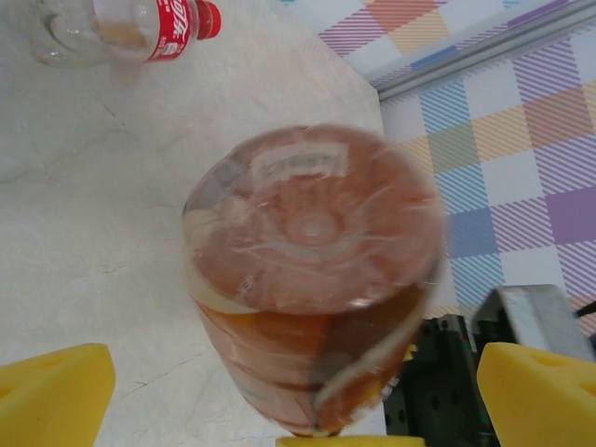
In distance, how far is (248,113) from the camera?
398 mm

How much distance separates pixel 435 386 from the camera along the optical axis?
185mm

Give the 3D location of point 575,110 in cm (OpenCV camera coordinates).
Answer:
(48.5, -19.6, 62.0)

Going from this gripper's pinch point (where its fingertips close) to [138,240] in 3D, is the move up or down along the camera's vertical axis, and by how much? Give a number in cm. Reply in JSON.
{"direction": "up", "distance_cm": 2.4}

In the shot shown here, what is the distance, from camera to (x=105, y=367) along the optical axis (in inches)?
3.56

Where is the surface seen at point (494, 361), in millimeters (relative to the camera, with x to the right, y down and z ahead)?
(48, 33, 87)

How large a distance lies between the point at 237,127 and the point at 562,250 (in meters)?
0.587

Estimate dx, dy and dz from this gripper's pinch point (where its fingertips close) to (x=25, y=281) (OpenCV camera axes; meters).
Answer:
(-0.150, -0.003, 0.109)

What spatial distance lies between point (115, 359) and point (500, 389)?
226 millimetres

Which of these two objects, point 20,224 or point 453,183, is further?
point 453,183

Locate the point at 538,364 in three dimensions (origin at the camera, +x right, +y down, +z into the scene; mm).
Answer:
(52, 29, 76)

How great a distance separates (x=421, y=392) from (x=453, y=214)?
0.591 metres

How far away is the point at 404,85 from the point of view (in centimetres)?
76.4

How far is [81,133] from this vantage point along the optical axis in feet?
0.798

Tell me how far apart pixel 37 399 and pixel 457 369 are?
171 millimetres

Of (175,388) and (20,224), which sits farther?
(175,388)

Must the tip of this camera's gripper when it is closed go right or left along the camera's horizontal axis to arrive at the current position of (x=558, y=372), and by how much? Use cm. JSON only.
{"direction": "right", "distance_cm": 5.2}

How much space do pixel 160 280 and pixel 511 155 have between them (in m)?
0.664

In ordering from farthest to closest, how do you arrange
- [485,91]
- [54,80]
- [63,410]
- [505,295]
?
[485,91] → [54,80] → [505,295] → [63,410]

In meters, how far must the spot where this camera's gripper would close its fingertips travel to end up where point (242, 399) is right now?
0.252

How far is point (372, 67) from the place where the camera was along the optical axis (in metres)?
0.723

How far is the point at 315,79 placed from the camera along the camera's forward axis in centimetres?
54.8

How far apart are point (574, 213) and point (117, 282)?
2.292ft

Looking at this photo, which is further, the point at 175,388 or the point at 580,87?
the point at 580,87

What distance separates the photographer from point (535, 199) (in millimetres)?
643

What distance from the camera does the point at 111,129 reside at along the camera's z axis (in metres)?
0.262

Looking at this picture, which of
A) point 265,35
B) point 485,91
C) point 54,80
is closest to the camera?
point 54,80
